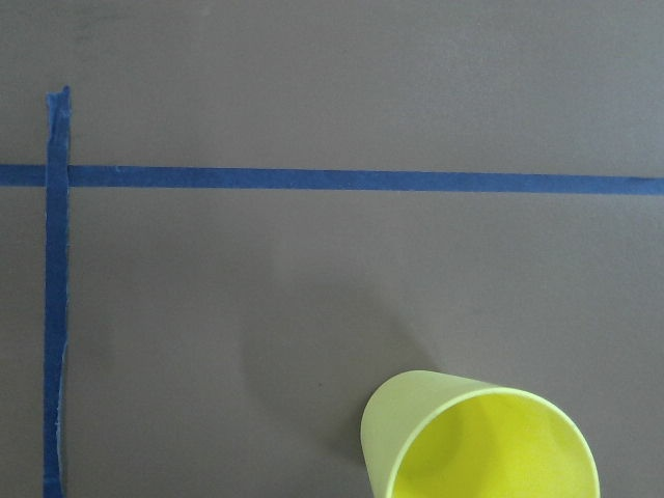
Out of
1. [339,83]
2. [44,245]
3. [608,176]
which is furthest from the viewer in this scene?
[608,176]

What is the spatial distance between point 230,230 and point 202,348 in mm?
56

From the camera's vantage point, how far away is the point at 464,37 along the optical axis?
250mm

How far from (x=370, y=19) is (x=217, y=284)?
0.153m

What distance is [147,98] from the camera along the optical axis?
226 mm

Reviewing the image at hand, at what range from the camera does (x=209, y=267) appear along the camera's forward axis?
0.741 ft

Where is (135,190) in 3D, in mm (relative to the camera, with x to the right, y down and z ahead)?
(-91, -28, 223)

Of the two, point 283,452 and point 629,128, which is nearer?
point 283,452

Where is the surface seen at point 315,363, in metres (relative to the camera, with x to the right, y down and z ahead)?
(-0.008, 0.054, 0.232)

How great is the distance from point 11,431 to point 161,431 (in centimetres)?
6.4

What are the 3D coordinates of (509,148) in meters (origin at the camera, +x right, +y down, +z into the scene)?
(0.092, -0.054, 0.251)

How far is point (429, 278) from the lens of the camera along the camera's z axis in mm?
242

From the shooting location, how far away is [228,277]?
227mm

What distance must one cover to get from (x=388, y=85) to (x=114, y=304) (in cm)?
16.8

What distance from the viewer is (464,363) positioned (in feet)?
0.798

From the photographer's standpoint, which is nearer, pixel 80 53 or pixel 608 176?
pixel 80 53

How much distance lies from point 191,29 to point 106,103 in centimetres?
5.3

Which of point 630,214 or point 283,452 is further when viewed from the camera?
point 630,214

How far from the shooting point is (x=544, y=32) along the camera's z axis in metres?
0.257

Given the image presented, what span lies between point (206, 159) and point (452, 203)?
12.3 cm

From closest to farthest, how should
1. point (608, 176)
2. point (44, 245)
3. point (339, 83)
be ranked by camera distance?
point (44, 245)
point (339, 83)
point (608, 176)

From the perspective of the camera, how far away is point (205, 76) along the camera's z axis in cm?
23.0

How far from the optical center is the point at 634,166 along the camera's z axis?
0.262 m
